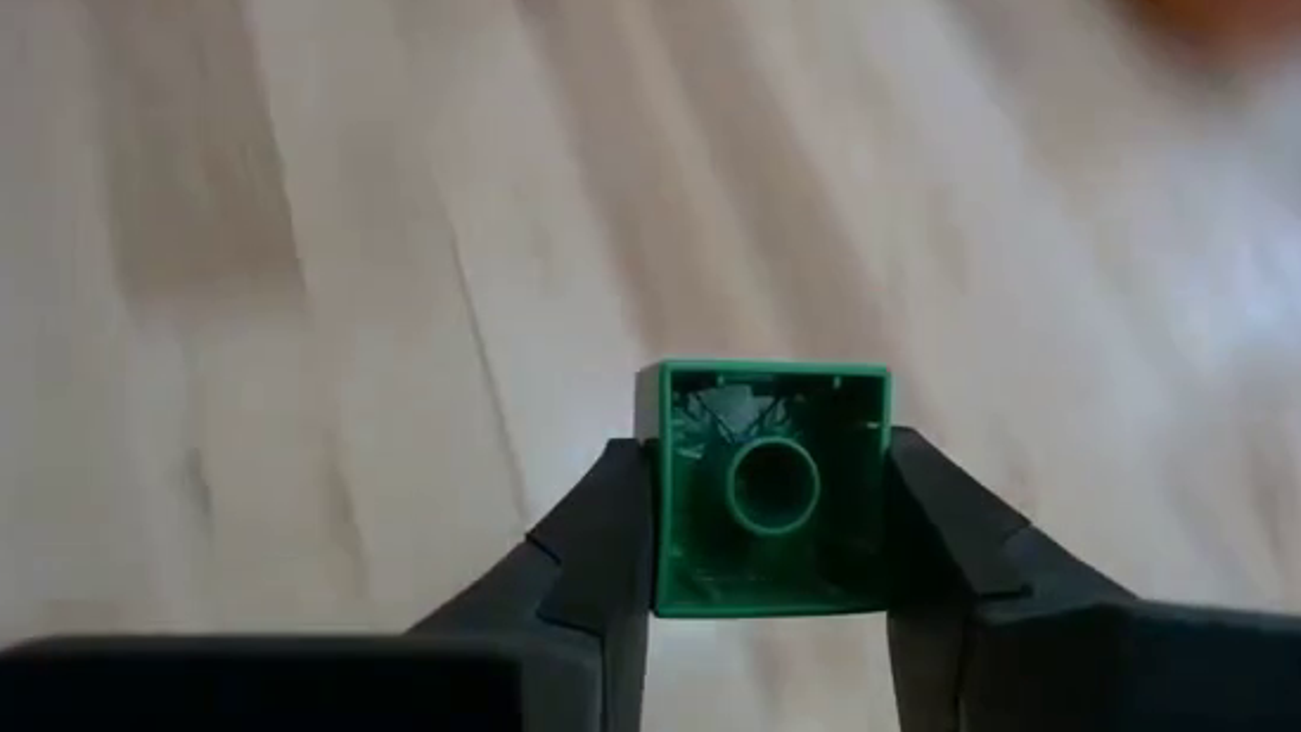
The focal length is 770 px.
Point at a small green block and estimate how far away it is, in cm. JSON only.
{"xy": [776, 429], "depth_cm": 9.9}
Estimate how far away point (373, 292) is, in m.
0.212
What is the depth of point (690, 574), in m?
0.095
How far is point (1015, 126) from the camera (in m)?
0.289
